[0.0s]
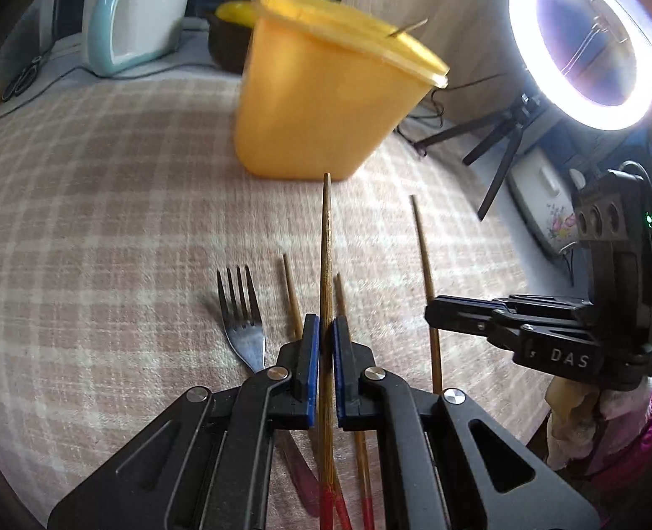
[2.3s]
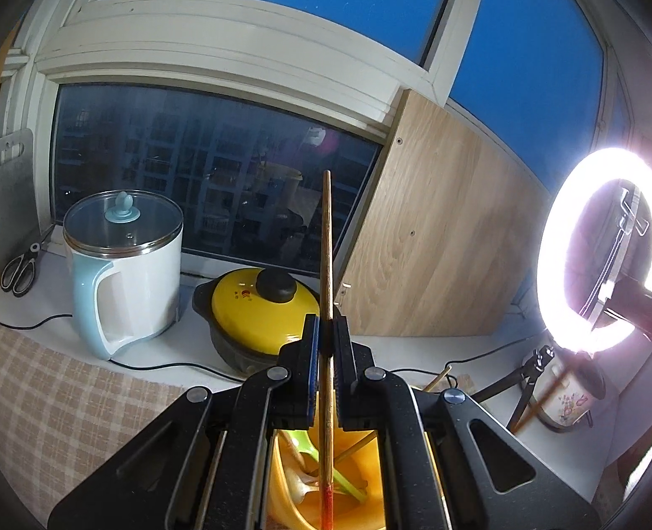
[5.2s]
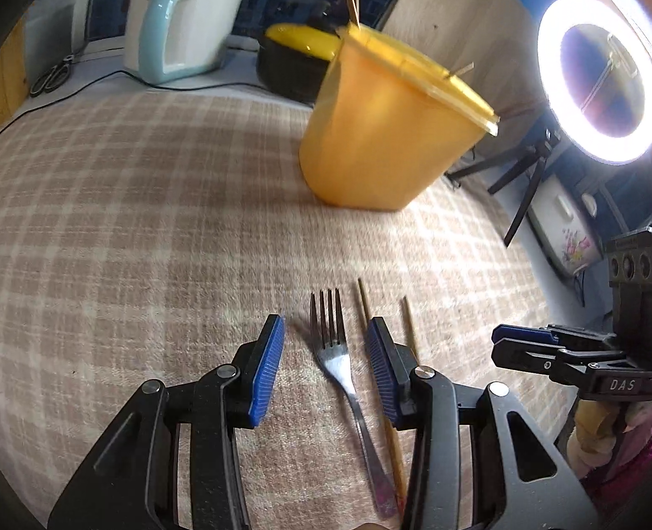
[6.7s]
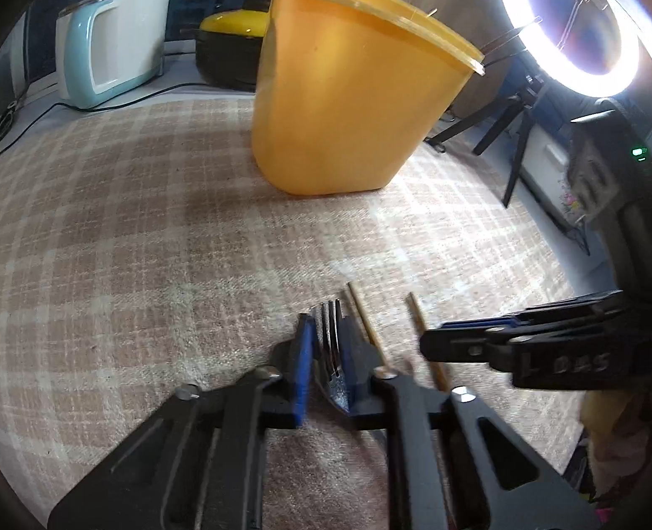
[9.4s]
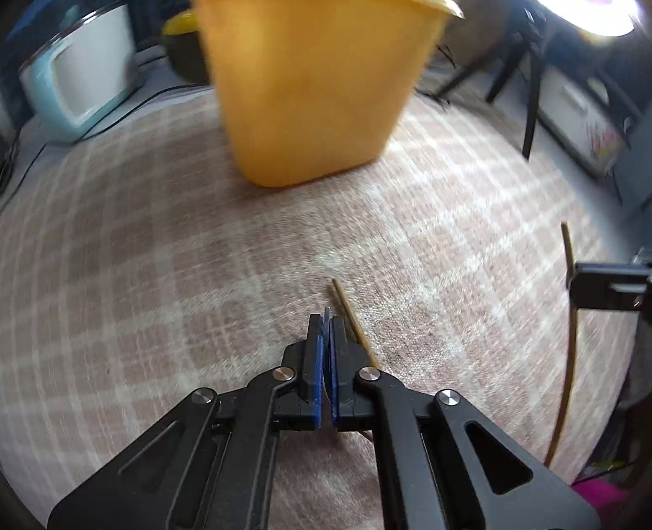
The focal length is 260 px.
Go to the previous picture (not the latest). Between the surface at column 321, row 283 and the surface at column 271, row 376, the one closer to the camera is the surface at column 271, row 376.
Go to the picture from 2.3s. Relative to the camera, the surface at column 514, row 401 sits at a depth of 0.404 meters.
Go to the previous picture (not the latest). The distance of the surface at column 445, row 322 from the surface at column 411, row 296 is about 0.033 meters.
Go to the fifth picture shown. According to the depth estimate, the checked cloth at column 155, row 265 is 0.134 meters from the camera.
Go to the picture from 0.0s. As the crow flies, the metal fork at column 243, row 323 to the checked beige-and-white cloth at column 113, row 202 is 0.136 meters.
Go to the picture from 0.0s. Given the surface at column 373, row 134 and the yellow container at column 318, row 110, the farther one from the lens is the surface at column 373, row 134.
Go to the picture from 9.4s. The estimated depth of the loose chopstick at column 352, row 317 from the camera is 0.135 meters.
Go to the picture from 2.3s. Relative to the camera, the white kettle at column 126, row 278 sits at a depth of 0.206 meters.
